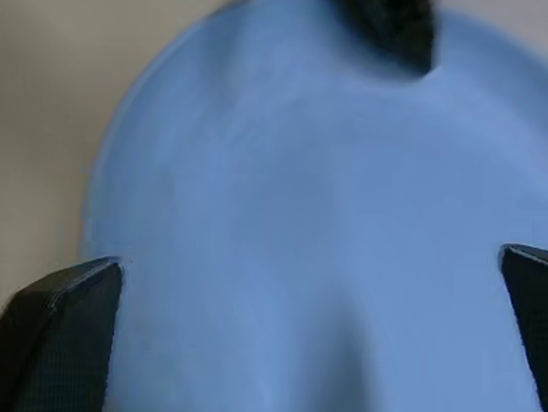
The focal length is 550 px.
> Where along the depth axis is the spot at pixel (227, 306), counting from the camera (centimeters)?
I'd estimate 13.4 cm.
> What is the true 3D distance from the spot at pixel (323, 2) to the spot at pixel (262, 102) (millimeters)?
The distance is about 37 mm.
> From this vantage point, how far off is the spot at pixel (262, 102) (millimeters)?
Looks like 161 mm.
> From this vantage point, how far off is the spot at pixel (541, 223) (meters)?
That's 0.187 m.
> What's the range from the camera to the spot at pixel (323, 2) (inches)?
Close to 6.7 in.
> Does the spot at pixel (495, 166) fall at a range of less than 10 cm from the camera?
no
